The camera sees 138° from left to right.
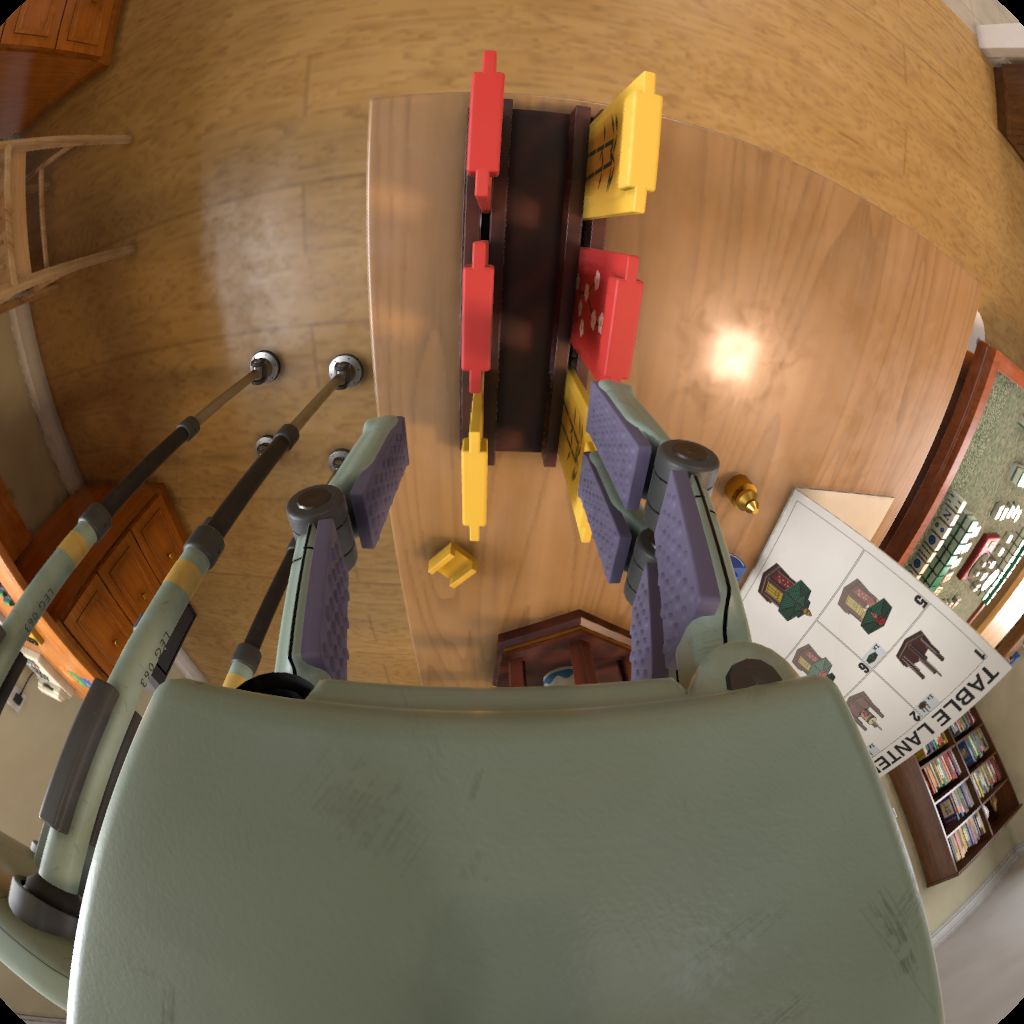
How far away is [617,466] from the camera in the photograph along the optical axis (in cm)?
10.7

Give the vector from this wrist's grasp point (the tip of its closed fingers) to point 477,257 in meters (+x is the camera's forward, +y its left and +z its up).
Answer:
(0.011, 0.008, 0.081)

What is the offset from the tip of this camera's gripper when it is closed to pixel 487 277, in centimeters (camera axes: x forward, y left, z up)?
(1.6, 0.4, 7.4)

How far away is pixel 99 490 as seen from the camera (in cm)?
113.0

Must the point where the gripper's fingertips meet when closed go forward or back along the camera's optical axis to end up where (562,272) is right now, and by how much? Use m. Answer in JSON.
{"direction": "forward", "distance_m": 0.100}

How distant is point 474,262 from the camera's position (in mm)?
142

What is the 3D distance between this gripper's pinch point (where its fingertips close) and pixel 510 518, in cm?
24.5

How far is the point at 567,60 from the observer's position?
58.5cm

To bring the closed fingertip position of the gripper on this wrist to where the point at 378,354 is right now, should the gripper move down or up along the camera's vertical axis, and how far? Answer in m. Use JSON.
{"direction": "up", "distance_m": 0.097}

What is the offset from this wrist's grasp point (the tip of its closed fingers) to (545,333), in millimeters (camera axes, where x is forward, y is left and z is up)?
(142, -28, 106)

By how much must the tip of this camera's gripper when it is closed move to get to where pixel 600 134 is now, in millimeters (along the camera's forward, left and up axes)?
(25, -51, 179)

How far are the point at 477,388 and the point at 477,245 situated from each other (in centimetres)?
6.0

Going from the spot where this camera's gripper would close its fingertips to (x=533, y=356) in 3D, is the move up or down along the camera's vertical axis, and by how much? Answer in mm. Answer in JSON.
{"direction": "up", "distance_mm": 93}

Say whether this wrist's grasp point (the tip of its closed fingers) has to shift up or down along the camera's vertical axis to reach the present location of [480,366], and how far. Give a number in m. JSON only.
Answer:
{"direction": "up", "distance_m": 0.045}

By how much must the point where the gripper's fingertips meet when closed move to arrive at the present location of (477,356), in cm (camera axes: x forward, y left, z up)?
(3.5, 0.9, 4.8)

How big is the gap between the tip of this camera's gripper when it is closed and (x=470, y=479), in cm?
7.2

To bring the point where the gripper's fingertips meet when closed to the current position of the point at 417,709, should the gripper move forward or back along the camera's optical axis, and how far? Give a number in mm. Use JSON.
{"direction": "back", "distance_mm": 89}

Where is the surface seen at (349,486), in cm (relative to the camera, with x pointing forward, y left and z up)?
(10.3, 4.2, 0.7)
